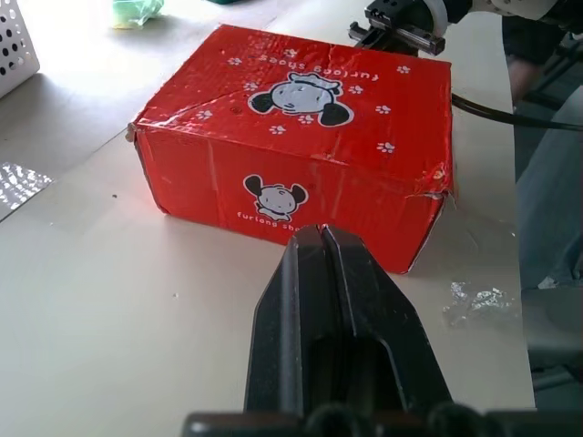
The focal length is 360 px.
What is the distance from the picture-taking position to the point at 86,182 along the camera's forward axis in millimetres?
280

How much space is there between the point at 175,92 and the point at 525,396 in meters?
0.281

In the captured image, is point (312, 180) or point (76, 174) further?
point (76, 174)

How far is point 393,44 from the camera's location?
303 millimetres

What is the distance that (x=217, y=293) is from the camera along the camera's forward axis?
0.731 feet

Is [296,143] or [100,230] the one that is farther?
[100,230]

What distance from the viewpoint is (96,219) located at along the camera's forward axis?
0.839ft

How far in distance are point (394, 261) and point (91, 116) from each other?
306 mm

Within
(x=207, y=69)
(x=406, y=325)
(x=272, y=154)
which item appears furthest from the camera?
(x=207, y=69)

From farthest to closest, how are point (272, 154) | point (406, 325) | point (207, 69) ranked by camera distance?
point (207, 69) → point (272, 154) → point (406, 325)

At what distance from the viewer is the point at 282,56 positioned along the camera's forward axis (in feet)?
0.859

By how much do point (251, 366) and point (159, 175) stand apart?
0.650 ft

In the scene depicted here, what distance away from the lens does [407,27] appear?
293mm

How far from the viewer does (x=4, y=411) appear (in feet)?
0.574

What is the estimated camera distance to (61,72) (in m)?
0.386

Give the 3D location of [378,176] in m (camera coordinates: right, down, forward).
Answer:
(0.046, -0.023, 0.191)

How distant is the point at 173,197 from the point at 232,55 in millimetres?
113

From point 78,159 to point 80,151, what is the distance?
1.1cm

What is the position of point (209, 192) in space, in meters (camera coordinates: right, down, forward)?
(-0.054, -0.017, 0.233)

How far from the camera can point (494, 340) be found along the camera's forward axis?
0.728 ft

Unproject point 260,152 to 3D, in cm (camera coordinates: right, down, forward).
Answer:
(-1.8, -3.7, 19.9)

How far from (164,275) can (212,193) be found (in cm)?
6.1
